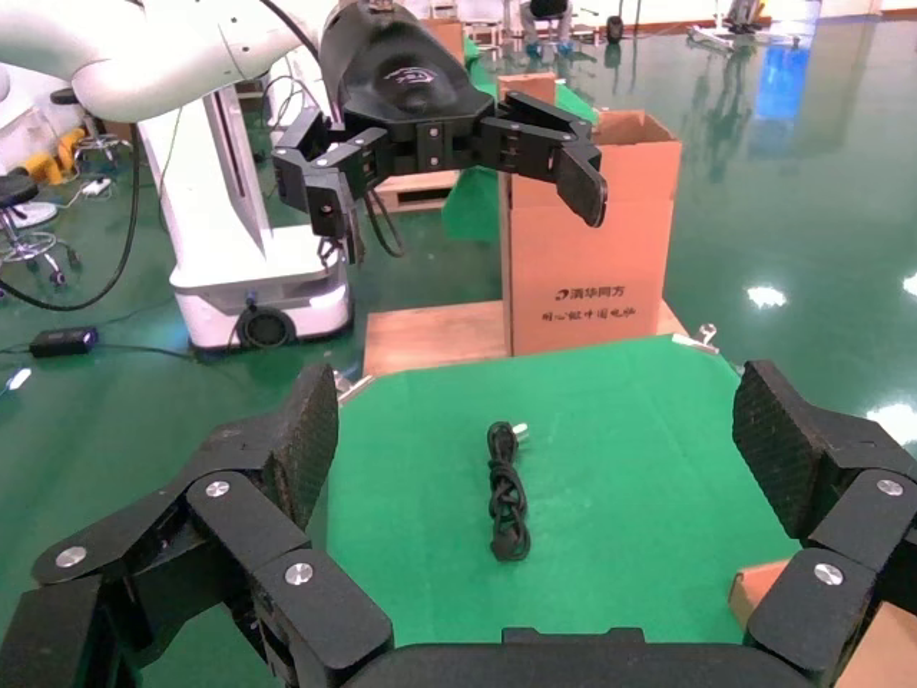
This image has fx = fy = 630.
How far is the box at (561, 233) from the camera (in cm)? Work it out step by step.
Real size ≈ 41.5 cm
Endpoints: (501, 235), (669, 230)
Size in the image = √((669 − 501)² + (235 − 230)²) = 168 px
Distance = focal length × real size / size in the image = 630 × 41.5 / 168 = 155.6 cm
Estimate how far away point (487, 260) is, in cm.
265.5
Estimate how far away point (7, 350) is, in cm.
227.7
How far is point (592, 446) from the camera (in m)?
0.824
